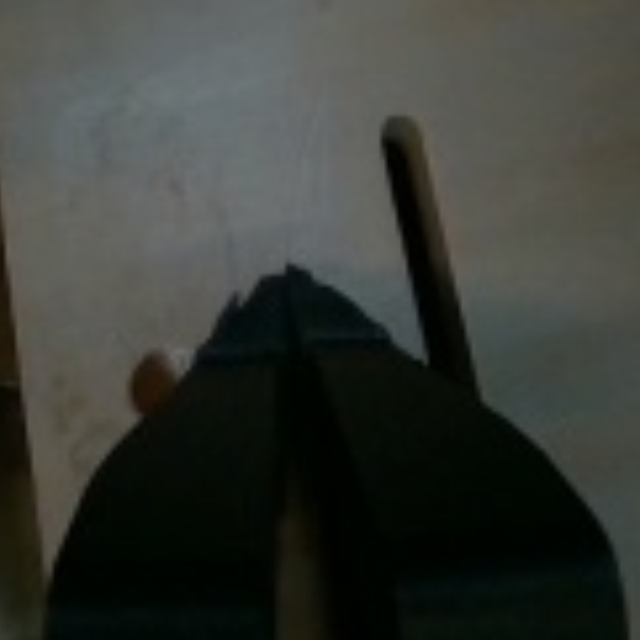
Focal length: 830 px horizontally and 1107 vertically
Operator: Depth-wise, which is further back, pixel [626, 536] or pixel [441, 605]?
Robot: Pixel [626, 536].
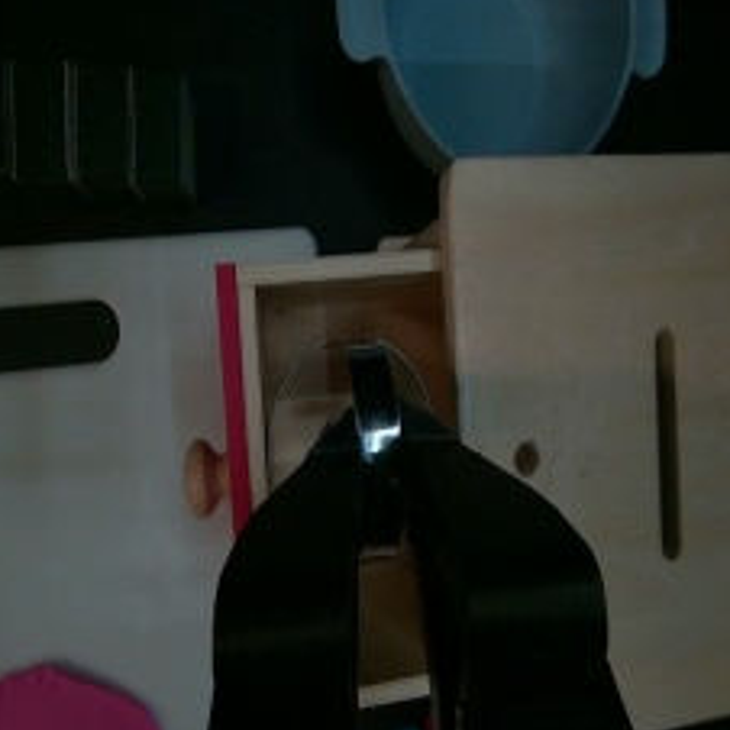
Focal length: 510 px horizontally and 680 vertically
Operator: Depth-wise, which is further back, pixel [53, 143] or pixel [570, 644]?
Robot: Pixel [53, 143].
